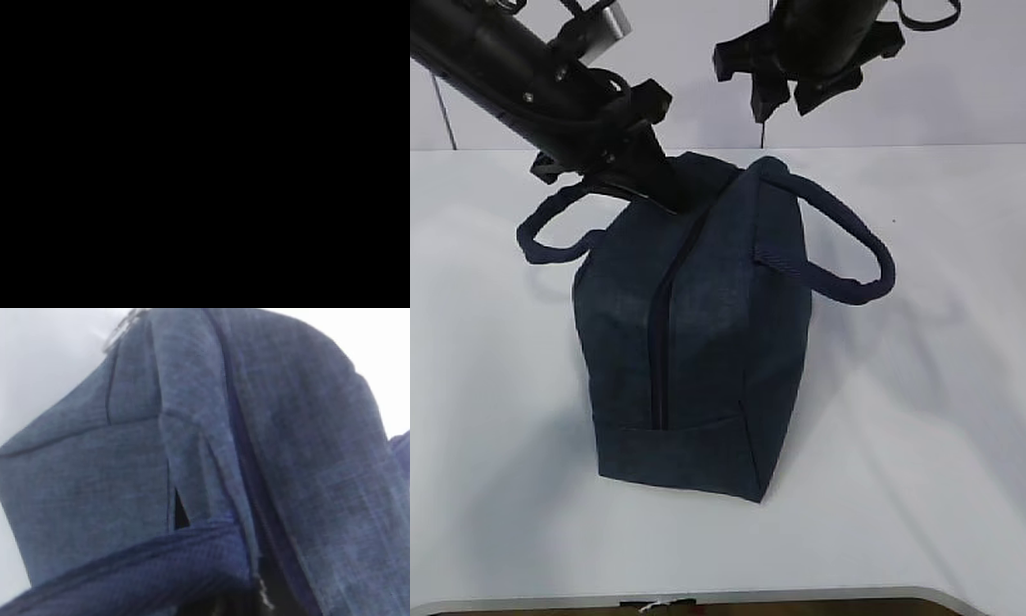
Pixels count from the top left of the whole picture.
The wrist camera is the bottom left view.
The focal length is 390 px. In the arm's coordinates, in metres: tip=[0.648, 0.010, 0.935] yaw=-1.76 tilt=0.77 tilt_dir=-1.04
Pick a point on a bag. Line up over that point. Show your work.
Bag: at (310, 450)
Spot straight below the gripper: (80, 554)
Gap right in the picture ≈ 0.017 m
Gap up in the picture ≈ 0.043 m
Picture right, in the arm's axes = (cos(yaw), sin(yaw)) = (cos(-1.76), sin(-1.76)) = (-0.188, -0.982)
Picture up, in the arm's axes = (-sin(yaw), cos(yaw)) = (0.982, -0.188)
Move = gap right · picture right + gap up · picture up = 0.017 · (-0.188, -0.982) + 0.043 · (0.982, -0.188) = (0.039, -0.025) m
Goal = tip + move = (0.648, 0.010) + (0.039, -0.025) = (0.687, -0.015) m
Length of the move = √(0.039² + (-0.025)²) = 0.046 m
Lined up before moving (within 0.02 m)? 0.046 ≥ 0.02, so no
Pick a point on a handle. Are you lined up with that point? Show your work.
Handle: at (98, 601)
Spot straight below the gripper: (80, 554)
Gap right in the picture ≈ -0.045 m, after correcting for the viewing angle (in raw pixels, the point is right of the landing spot)
Gap up in the picture ≈ 0.002 m
Picture right, in the arm's axes = (cos(yaw), sin(yaw)) = (cos(-1.76), sin(-1.76)) = (-0.188, -0.982)
Picture up, in the arm's axes = (-sin(yaw), cos(yaw)) = (0.982, -0.188)
Move = gap right · picture right + gap up · picture up = -0.045 · (-0.188, -0.982) + 0.002 · (0.982, -0.188) = (0.010, 0.044) m
Goal = tip + move = (0.648, 0.010) + (0.010, 0.044) = (0.658, 0.054) m
Length of the move = √(0.010² + 0.044²) = 0.045 m
Lined up (within 0.02 m)? 0.045 ≥ 0.02, so no
